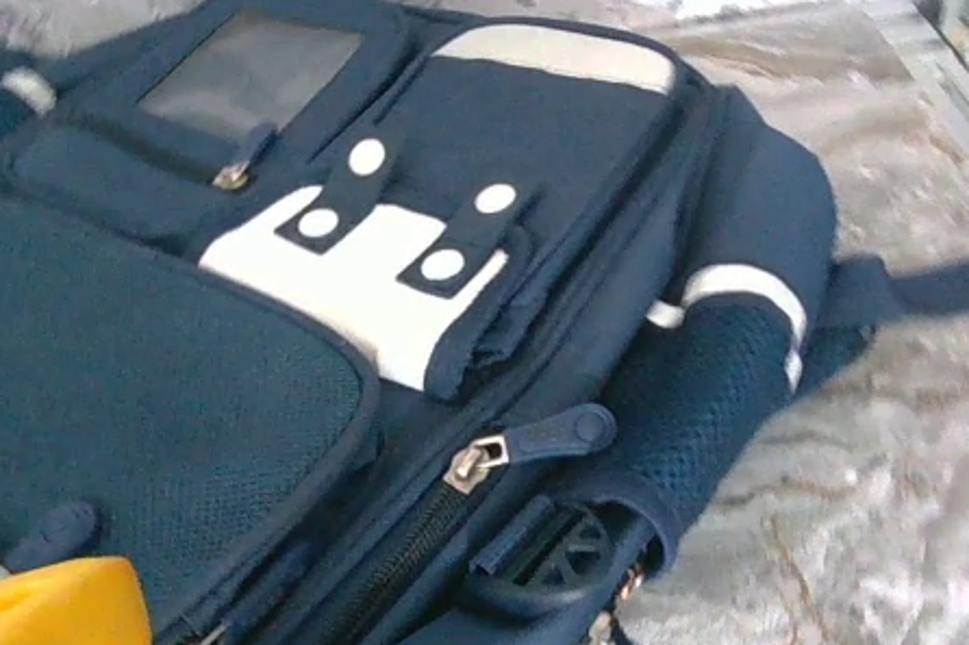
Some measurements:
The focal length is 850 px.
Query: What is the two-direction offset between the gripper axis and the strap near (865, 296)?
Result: Right: 0.103 meters, then down: 0.061 meters.
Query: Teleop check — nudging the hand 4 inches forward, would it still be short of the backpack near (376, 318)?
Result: Yes.
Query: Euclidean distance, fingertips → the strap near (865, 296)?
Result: About 0.223 meters.
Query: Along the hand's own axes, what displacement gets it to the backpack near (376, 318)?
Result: Left: 0.058 meters, then down: 0.056 meters, then forward: 0.164 meters.
